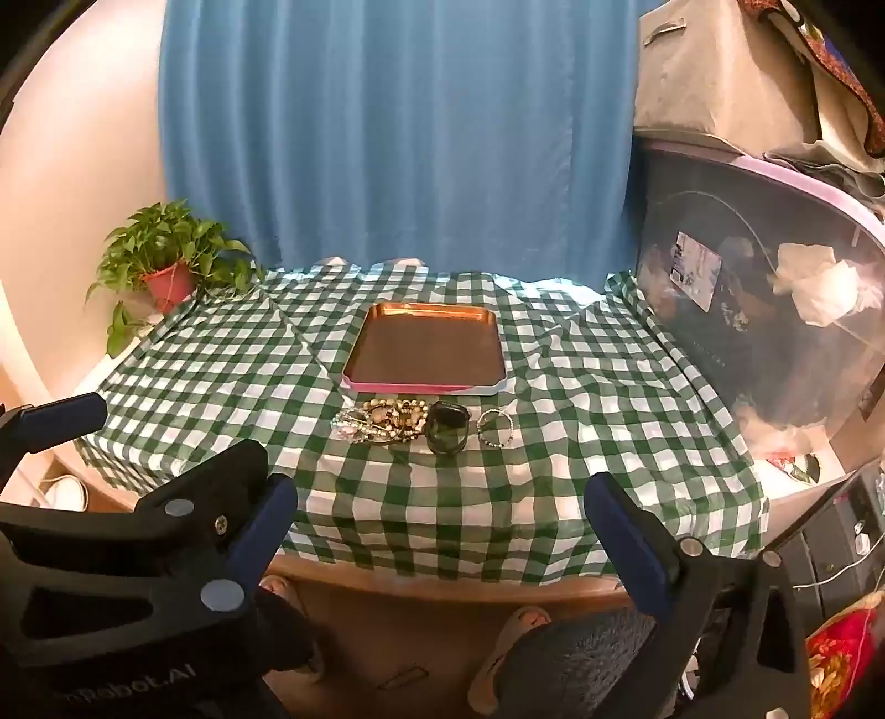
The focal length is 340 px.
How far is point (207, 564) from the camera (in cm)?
4.9
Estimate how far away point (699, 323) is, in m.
0.487
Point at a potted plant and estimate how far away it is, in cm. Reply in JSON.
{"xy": [170, 250], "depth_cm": 58.8}
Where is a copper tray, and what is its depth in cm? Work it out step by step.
Pixel: (410, 348)
Edge pixels: (354, 346), (502, 350)
Span in the image = √((502 - 354)² + (350 - 346)²) = 148 px
Real span ≈ 26.1 cm
Depth = focal length · real span / span in the image = 340 · 26.1 / 148 = 60.0 cm
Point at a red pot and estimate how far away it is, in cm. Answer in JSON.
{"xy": [170, 285], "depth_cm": 60.8}
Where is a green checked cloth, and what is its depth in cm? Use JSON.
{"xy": [600, 390], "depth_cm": 49.8}
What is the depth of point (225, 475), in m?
0.075
